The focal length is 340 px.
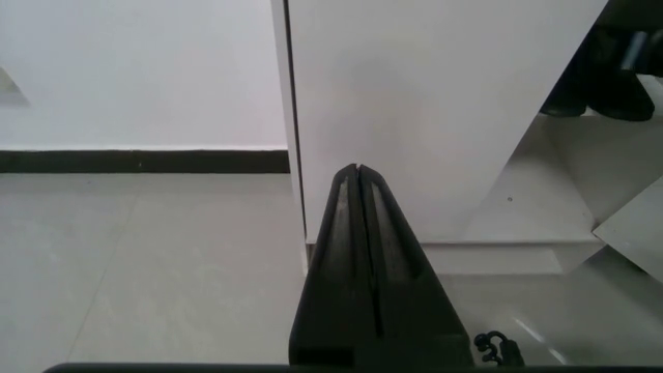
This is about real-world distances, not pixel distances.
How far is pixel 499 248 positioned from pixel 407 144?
45.1cm

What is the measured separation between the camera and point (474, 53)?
1.004 feet

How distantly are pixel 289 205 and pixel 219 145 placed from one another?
21.7cm

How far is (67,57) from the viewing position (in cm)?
62.0

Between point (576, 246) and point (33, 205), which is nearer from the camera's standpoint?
point (576, 246)

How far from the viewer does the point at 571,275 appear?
704mm

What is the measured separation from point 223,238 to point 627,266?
34.57 inches

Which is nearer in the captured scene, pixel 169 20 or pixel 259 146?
pixel 169 20

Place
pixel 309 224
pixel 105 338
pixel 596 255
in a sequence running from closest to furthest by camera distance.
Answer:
pixel 309 224, pixel 105 338, pixel 596 255

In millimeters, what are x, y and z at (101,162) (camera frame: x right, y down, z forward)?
(-554, -70, 803)

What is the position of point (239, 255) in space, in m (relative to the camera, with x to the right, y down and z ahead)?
(-0.192, 0.137, 0.714)

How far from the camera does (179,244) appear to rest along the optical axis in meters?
0.727

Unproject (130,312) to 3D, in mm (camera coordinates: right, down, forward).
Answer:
(-388, 236, 644)

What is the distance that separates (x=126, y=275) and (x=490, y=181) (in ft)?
2.316

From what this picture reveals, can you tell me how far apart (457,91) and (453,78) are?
18mm

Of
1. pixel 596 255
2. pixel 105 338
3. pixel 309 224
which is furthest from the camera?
pixel 596 255

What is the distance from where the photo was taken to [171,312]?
644mm

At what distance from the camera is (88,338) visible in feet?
2.015

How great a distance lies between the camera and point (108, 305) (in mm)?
652

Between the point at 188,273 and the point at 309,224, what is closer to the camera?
the point at 309,224

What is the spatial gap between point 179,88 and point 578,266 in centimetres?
92.6

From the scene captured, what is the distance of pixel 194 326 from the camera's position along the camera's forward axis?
628 mm

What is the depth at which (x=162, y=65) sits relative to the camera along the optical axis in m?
0.635
